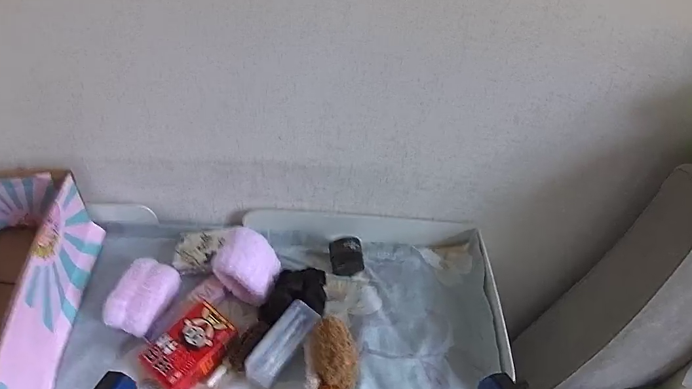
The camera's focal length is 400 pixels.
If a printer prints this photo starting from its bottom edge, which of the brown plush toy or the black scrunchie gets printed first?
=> the brown plush toy
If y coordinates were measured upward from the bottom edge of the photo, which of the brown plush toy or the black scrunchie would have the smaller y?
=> the brown plush toy
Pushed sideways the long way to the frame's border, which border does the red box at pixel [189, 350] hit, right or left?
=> right
